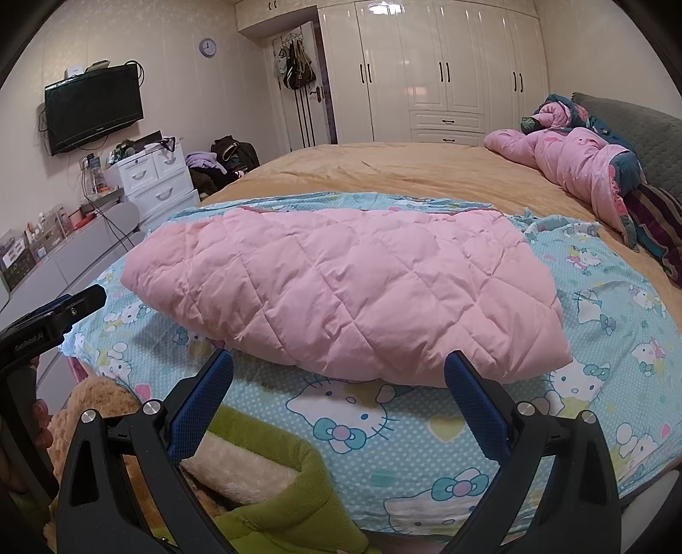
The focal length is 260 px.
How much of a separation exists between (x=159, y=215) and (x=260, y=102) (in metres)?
2.32

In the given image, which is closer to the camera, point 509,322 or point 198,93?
point 509,322

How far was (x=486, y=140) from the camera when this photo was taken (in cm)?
140.6

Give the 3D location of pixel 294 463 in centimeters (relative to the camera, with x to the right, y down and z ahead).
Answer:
(-3.8, 15.6, 18.1)

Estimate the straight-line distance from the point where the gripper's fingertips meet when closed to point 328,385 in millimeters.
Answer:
146

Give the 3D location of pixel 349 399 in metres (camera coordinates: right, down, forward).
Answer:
(0.009, 0.118, 0.240)

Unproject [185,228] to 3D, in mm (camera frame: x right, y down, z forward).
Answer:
(-257, -87, 375)

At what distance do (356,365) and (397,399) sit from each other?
0.06m

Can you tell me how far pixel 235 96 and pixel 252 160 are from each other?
1.00 m

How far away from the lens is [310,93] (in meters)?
2.59

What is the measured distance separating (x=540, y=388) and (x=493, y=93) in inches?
114.77

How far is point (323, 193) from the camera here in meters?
0.75

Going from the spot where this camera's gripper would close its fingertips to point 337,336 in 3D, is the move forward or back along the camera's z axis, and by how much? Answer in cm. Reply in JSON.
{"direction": "forward", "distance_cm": 10.4}

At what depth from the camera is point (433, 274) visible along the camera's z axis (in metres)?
0.24

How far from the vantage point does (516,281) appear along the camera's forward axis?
216 mm

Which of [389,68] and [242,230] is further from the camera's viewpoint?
[389,68]

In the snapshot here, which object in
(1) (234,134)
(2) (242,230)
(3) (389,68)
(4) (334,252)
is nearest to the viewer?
(4) (334,252)

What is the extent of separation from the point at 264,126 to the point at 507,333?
11.771 feet

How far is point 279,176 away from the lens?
1072 mm

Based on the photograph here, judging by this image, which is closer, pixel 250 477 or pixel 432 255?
pixel 250 477

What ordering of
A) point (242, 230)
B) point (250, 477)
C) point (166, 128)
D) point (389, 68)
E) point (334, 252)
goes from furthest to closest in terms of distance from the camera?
point (389, 68) > point (166, 128) > point (242, 230) > point (334, 252) > point (250, 477)

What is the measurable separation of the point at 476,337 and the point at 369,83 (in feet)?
9.30

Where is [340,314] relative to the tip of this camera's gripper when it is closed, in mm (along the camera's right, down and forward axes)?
(0, -5, 111)

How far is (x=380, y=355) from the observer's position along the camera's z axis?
215 mm

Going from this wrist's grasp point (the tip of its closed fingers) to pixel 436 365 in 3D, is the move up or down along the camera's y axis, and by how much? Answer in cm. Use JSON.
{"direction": "down", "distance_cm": 3.4}

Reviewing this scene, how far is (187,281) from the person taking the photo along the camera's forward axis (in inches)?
10.92

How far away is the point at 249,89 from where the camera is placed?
2439 mm
